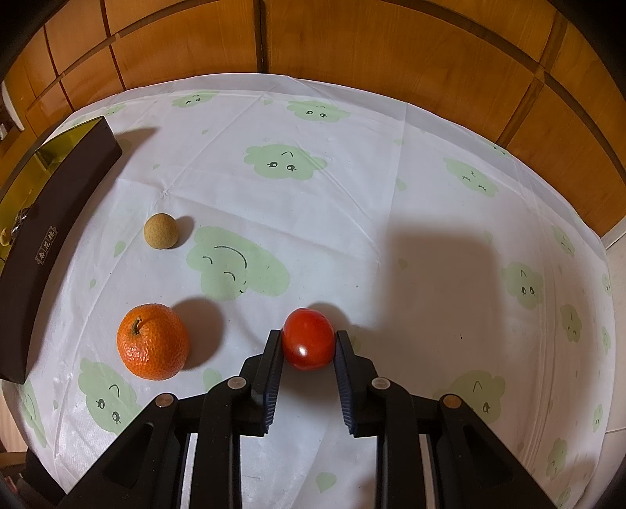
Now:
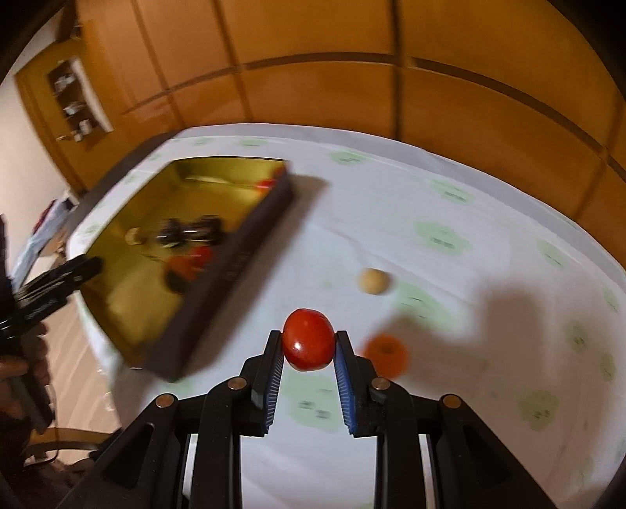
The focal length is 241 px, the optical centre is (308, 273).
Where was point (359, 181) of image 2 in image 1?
[193, 119]
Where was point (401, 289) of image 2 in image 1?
[200, 235]
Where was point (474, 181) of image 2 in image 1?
[353, 99]
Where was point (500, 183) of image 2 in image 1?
[394, 101]
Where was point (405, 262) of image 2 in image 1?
[218, 199]
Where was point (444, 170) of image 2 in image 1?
[311, 92]
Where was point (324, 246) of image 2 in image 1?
[128, 201]
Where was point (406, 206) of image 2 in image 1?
[241, 133]
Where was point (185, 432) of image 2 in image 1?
on the gripper
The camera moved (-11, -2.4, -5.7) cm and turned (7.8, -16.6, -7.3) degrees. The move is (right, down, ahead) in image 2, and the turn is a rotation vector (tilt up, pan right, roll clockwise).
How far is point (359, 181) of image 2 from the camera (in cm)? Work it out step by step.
In image 1: (193, 119)
Lens distortion: too large to triangulate
Depth by eye ~ 30.9 cm
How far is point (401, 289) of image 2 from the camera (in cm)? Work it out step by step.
In image 1: (200, 235)
Lens distortion: too large to triangulate
Depth by eye ~ 21.8 cm
